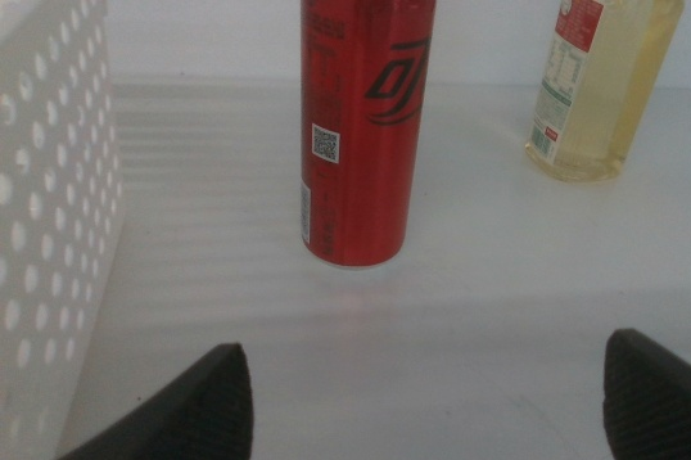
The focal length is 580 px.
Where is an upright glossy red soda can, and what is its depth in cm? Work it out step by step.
Position in the image: (364, 129)
Opposite edges: (302, 133), (418, 133)
Span in the image = 418 - 302 = 116 px
True span ≈ 5.3 cm
Depth = focal length × true span / span in the image = 580 × 5.3 / 116 = 26.5 cm
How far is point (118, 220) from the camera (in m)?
0.297
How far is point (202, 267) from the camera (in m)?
0.308
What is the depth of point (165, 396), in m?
0.093
